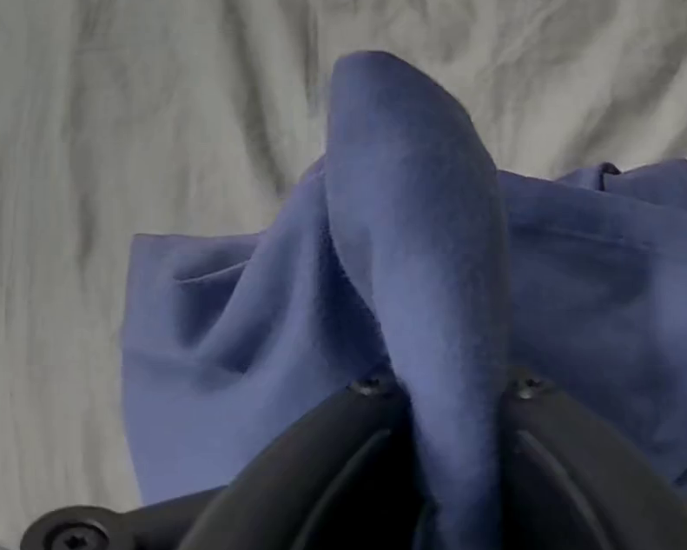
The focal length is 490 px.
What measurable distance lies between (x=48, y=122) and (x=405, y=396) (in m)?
0.282

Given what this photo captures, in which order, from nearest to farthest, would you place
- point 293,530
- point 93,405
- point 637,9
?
point 293,530 < point 637,9 < point 93,405

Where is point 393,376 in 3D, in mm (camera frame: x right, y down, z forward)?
(10, 22, 105)

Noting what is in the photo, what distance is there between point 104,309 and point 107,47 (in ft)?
0.499

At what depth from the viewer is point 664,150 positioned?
190mm

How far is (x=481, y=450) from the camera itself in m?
0.093

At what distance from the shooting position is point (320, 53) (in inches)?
9.07

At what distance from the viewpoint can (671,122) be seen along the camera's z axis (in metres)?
0.190

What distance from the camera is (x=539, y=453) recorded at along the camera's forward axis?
0.077 meters

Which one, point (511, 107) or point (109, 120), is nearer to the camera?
point (511, 107)

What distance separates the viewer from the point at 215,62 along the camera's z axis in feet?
0.794

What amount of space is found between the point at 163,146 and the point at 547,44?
8.02 inches

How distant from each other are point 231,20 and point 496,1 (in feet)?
0.472

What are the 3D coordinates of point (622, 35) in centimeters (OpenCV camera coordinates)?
(13.7, -11.6, 19.6)

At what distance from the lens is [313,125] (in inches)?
8.96

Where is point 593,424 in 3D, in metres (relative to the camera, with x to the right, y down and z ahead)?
(0.042, 0.029, 0.079)

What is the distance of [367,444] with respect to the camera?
0.088 metres

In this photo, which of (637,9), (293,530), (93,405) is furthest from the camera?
(93,405)

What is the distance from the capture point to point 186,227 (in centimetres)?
24.0

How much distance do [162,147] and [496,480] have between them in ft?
0.733

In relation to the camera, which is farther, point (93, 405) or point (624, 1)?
point (93, 405)

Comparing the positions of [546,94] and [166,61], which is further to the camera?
[166,61]

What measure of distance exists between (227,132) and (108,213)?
8.1cm
